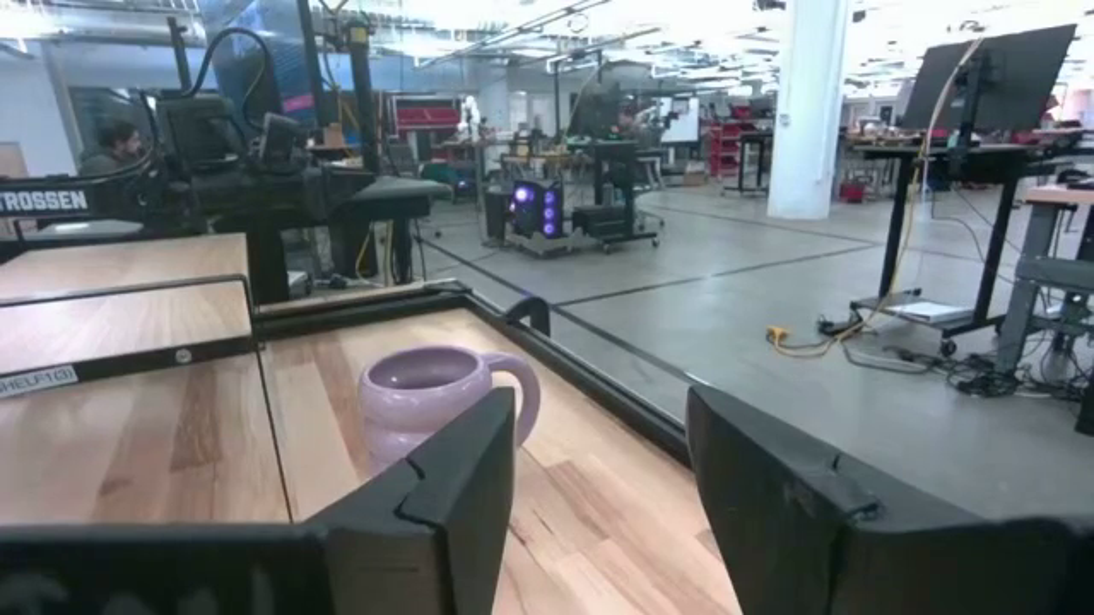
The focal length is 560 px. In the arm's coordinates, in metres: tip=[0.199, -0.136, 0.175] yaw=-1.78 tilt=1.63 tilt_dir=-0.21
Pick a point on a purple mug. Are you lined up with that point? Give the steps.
Purple mug: at (436, 402)
Going straight down, the gripper lands: below the image
Gap right in the image ≈ -0.073 m
Gap up in the image ≈ 0.203 m
Image right, in the arm's axes = (cos(yaw), sin(yaw)) = (cos(-1.78), sin(-1.78)) = (-0.208, -0.978)
Image up, in the arm's axes = (-sin(yaw), cos(yaw)) = (0.978, -0.208)
Move = gap right × image right + gap up × image up = -0.073 × (-0.208, -0.978) + 0.203 × (0.978, -0.208) = (0.214, 0.029) m
Goal = tip + move = (0.199, -0.136) + (0.214, 0.029) = (0.413, -0.107) m
Distance to move = √(0.214² + 0.029²) = 0.216 m
Lined up (within 0.02 m)? 0.216 ≥ 0.02, so no
